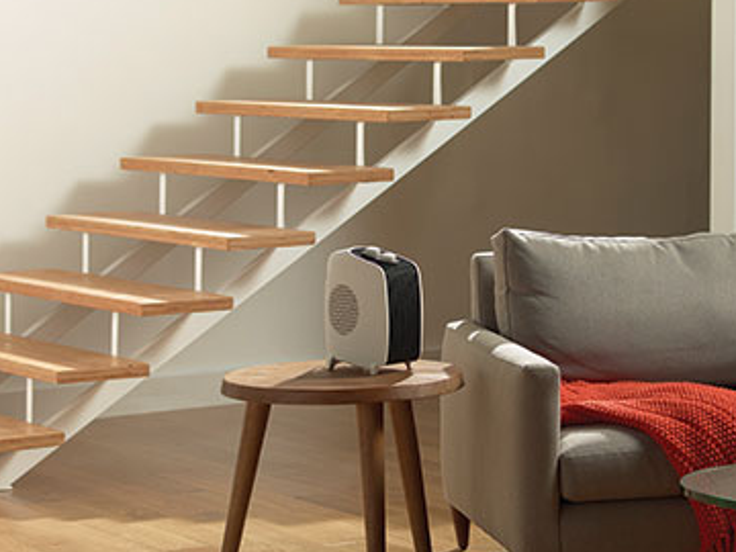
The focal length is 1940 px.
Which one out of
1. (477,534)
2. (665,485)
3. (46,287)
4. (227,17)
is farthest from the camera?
(227,17)

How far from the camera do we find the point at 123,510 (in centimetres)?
528

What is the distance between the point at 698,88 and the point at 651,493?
436 centimetres

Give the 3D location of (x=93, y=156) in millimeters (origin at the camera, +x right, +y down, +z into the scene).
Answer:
(-961, -418, 6826)

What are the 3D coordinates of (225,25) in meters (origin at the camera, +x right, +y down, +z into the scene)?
(-0.52, -0.91, 7.08)

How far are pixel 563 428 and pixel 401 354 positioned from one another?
1.26 ft

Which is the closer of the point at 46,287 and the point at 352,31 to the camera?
the point at 46,287

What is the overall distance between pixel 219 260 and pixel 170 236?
42.3 inches

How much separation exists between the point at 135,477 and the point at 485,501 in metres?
1.73

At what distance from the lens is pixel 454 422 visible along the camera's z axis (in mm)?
4570

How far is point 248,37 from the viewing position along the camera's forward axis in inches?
281

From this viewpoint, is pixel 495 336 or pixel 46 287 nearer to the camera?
pixel 495 336

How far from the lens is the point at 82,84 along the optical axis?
22.3 feet

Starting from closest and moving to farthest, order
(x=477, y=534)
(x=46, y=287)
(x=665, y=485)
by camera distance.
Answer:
(x=665, y=485)
(x=477, y=534)
(x=46, y=287)

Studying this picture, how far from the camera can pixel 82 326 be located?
685cm

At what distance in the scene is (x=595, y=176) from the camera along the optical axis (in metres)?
7.98

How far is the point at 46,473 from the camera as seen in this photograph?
584 centimetres

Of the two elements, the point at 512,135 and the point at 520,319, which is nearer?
the point at 520,319

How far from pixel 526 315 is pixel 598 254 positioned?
0.24 m

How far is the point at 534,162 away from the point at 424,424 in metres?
1.61

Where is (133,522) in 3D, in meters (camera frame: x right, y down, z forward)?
(-0.62, 0.65, 5.12)

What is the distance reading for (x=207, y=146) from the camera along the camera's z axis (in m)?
7.07

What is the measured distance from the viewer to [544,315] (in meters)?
4.55
